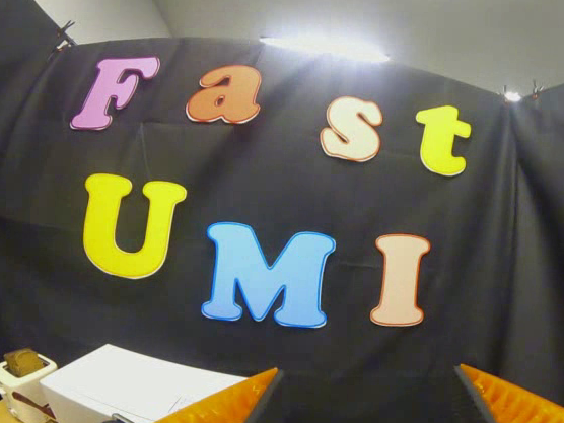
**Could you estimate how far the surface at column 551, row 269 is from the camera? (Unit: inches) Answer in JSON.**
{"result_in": 23.3}

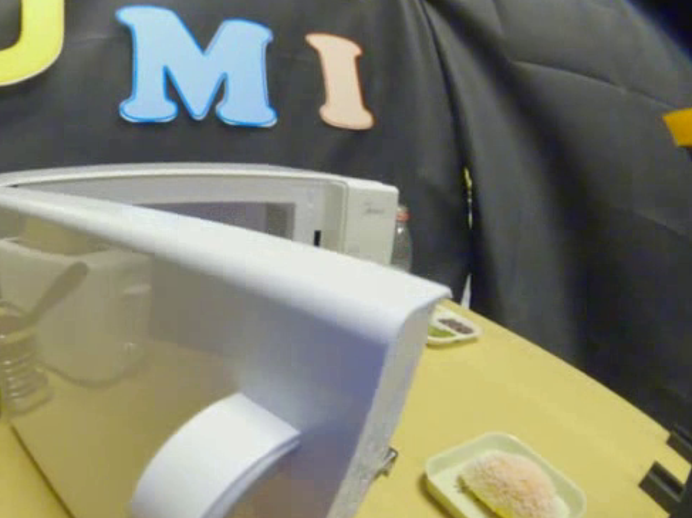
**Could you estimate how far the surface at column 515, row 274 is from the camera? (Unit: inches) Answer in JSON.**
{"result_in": 48.2}

